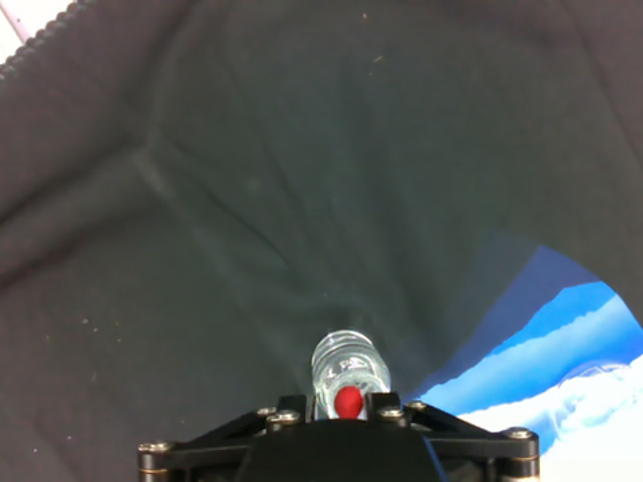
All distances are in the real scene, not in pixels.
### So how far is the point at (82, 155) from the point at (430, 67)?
22.6 cm

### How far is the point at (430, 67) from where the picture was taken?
38.9 cm

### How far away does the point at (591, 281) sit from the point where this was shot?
41.4 cm

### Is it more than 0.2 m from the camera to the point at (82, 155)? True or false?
True

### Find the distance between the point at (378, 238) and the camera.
40.1 cm

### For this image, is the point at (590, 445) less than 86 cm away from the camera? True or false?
True

